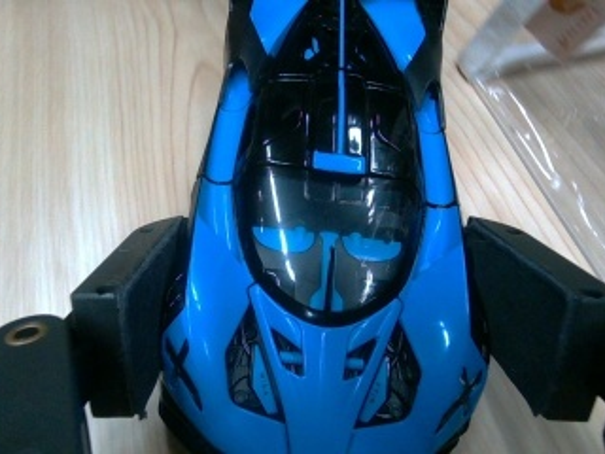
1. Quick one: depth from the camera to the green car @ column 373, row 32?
Green car not visible.
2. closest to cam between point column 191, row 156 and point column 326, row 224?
Point column 326, row 224.
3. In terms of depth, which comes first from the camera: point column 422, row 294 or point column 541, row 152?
Point column 422, row 294.
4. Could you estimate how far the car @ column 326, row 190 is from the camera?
8.1 cm.
